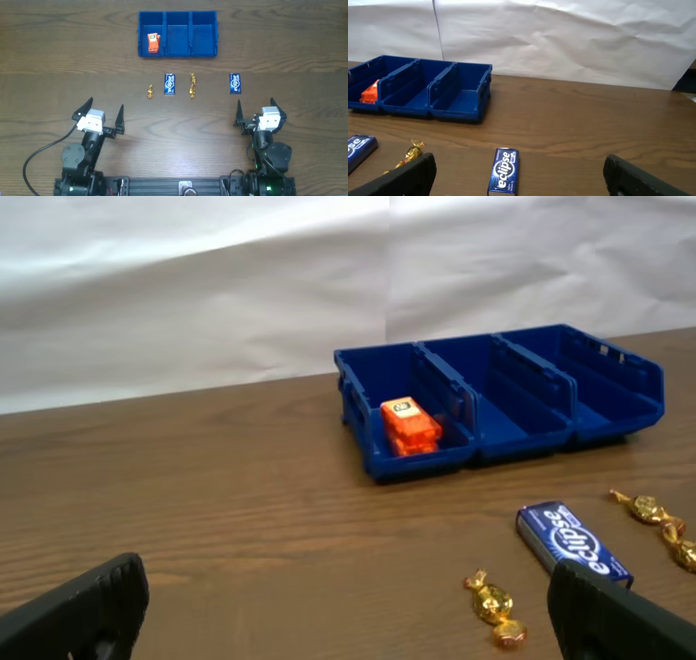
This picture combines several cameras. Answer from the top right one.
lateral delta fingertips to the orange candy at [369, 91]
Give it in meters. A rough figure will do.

0.33 meters left

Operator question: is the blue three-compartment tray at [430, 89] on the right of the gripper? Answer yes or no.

No

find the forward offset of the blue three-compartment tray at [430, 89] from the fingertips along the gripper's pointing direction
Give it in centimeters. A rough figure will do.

Approximately 24 centimeters

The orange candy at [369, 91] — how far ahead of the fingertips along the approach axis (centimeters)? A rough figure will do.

Approximately 27 centimeters

